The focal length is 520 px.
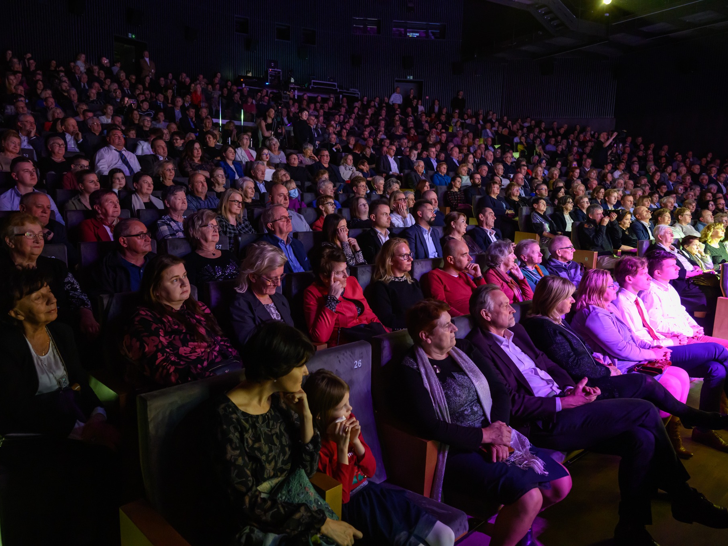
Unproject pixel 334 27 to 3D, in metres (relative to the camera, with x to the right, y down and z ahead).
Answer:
(-0.64, -5.27, 11.13)

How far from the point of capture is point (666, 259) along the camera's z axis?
2.60 meters

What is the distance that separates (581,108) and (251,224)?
10.7 meters

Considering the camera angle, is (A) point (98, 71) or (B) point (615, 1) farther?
(B) point (615, 1)

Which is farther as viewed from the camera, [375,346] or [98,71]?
[98,71]

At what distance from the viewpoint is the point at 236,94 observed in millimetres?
7604

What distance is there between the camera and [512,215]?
4.54m

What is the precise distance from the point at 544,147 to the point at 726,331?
733 cm

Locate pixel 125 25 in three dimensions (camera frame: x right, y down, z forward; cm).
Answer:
(-406, -421, 870)

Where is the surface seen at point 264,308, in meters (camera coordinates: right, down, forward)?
(-0.34, 0.12, 1.77)

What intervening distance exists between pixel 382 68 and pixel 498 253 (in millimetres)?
10068

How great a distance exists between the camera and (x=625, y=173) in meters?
8.18

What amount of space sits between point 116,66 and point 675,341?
312 inches

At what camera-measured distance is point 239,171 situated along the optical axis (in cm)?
436

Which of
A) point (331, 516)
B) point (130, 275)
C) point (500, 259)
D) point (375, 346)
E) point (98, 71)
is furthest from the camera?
point (98, 71)

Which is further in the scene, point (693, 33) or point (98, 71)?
point (693, 33)

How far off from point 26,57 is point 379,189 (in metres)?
5.33

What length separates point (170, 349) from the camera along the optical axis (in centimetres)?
135

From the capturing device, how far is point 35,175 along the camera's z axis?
264 cm

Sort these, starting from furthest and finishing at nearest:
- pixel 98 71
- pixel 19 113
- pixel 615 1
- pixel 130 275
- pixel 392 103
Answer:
pixel 392 103 → pixel 615 1 → pixel 98 71 → pixel 19 113 → pixel 130 275

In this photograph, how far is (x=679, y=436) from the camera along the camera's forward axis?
2.04 meters

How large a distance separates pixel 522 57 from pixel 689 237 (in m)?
8.91

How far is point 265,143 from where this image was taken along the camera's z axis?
5409 millimetres
